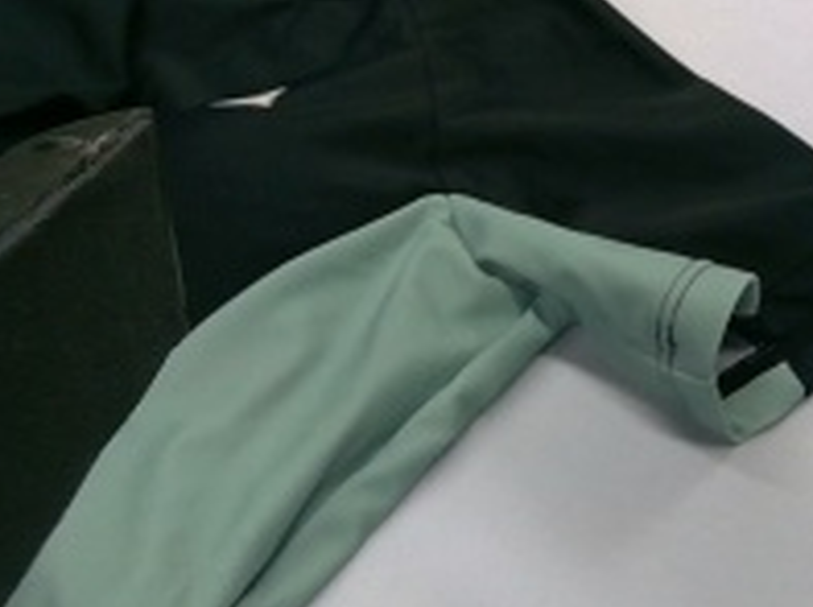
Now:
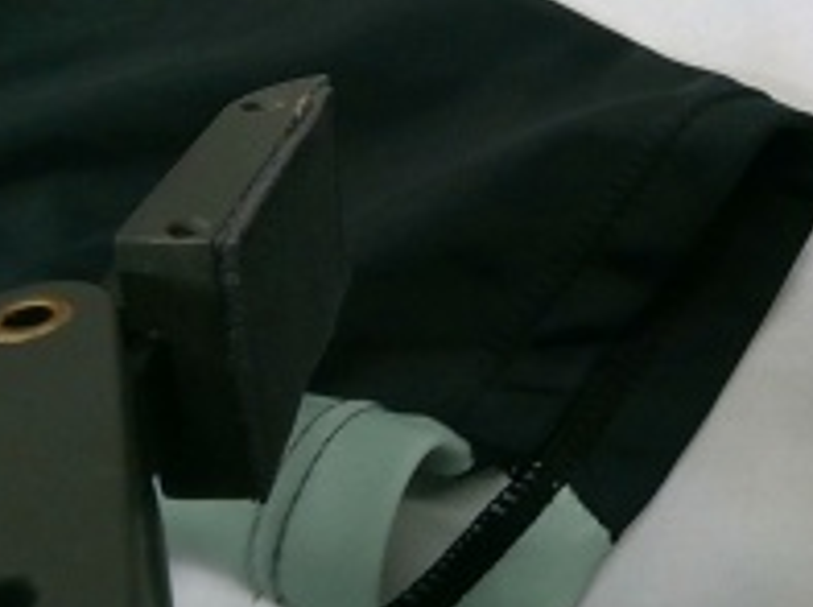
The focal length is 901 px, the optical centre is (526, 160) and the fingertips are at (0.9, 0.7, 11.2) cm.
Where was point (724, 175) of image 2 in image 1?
out of view
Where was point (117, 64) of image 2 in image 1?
[558, 114]
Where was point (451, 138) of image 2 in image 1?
[744, 191]
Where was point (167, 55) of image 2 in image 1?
[586, 117]
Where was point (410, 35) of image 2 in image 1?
[725, 140]
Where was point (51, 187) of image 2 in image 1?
[514, 163]
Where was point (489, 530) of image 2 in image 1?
[742, 369]
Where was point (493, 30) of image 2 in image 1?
[772, 149]
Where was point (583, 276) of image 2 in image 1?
[812, 264]
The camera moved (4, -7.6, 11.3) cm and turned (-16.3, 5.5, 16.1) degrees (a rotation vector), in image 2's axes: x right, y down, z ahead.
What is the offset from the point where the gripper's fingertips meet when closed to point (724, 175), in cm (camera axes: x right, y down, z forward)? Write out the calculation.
Same point in image 1: out of view, so can't triangulate
Depth ≈ 12.4 cm
Right of the camera = (x - centre x) * depth / focal length = (724 - 526) * 12.4 / 901 = 2.7 cm
Down from the camera = (y - centre y) * depth / focal length = (175 - 160) * 12.4 / 901 = 0.2 cm
Offset = (right, down, depth) - fingertips = (2.7, 0.2, 12.4) - (0.9, 0.7, 11.2) = (1.8, -0.5, 1.2) cm
Would the fingertips close on that exact spot? maybe
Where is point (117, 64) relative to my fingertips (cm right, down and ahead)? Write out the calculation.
Same point in image 1: (558, 114)
Lens distortion: small
Without the rotation = (558, 114) rotated by (16.3, -5.5, -16.1) degrees = (419, -146)
Parallax in x = 419 - 117 = 302 px
Pixels from centre = 419 - 526 = -107 px
Depth = (focal length * move right - pixels from centre * move ahead) / parallax = (901 * 4 - (-107) * 11.3) / 302 = (3604 - (-1209.1)) / 302 = 4813.1 / 302 = 15.9 cm
Right of the camera = (x - centre x) * depth / focal length = (117 - 526) * 15.9 / 901 = -7.2 cm
Down from the camera = (y - centre y) * depth / focal length = (64 - 160) * 15.9 / 901 = -1.7 cm
Offset = (right, down, depth) - fingertips = (-7.2, -1.7, 15.9) - (0.9, 0.7, 11.2) = (-8.1, -2.4, 4.7) cm
Would the fingertips close on that exact spot? no
